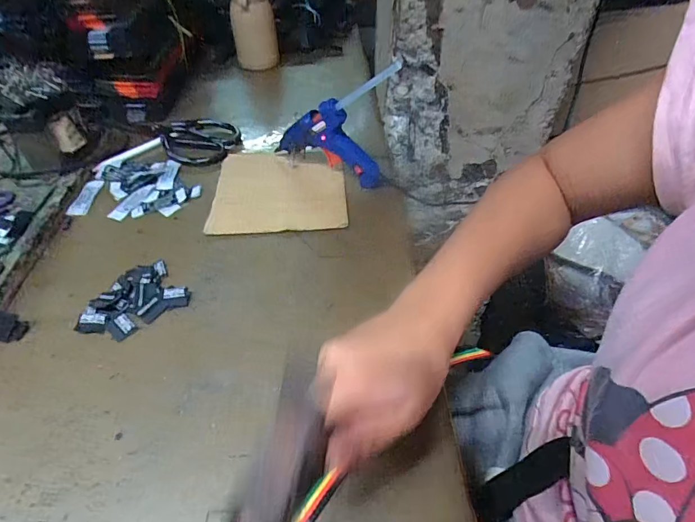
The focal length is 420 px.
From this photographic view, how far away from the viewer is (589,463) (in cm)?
25.5

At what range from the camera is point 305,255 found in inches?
17.13

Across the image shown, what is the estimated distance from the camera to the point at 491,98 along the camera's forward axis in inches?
19.91

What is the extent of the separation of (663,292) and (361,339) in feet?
0.55

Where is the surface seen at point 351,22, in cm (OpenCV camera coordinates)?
(1.1, -73.5, 128.8)

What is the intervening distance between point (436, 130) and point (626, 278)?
450 millimetres

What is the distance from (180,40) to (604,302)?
0.85 meters

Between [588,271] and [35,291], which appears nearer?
[35,291]

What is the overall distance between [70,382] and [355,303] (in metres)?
0.24

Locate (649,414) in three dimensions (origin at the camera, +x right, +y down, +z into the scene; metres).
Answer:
(0.160, 0.082, 0.221)

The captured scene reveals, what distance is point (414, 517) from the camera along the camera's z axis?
10.25 inches

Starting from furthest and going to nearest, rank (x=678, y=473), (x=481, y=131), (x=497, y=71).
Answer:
(x=481, y=131)
(x=497, y=71)
(x=678, y=473)

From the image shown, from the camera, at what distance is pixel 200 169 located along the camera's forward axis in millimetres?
541

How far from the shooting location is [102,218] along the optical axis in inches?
18.87

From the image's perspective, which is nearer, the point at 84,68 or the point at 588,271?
the point at 84,68

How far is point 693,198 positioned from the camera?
0.25 m

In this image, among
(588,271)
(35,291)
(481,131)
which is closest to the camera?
(35,291)

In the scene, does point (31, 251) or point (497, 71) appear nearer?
point (31, 251)

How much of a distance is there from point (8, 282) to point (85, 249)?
0.07 metres

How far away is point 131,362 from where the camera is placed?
13.63 inches

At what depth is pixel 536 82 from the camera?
497 millimetres

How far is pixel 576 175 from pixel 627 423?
0.592 feet

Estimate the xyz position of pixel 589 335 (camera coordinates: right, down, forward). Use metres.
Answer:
(0.419, 0.129, 0.723)
